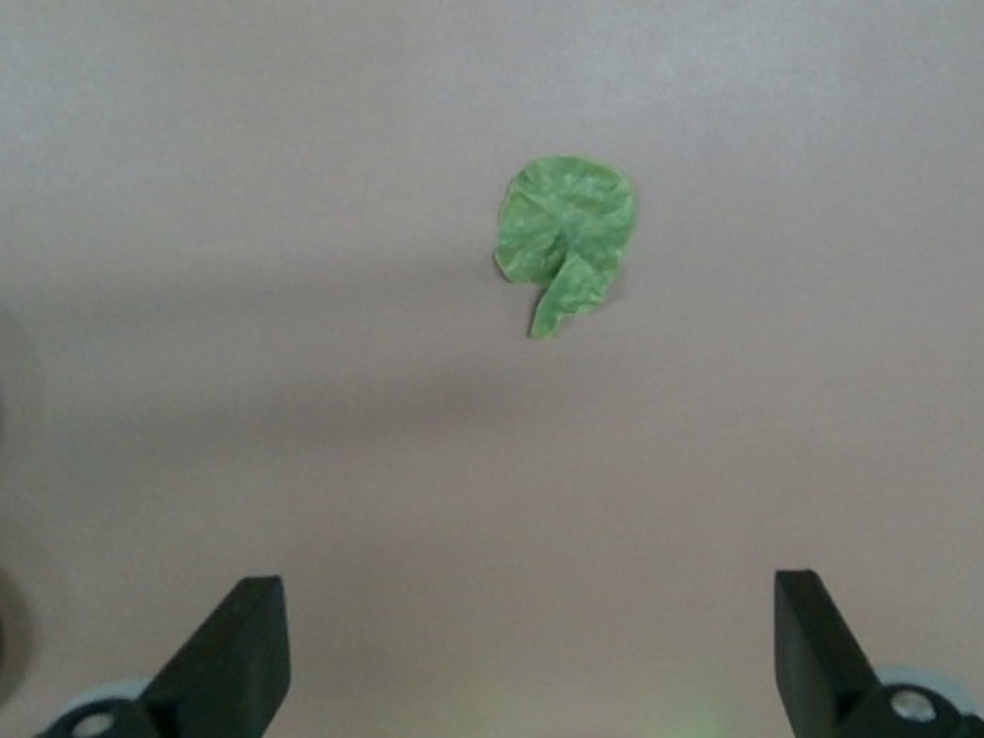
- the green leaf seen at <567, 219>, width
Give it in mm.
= 96
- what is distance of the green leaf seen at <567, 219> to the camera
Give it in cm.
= 64.0
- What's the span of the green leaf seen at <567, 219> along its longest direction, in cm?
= 14.0
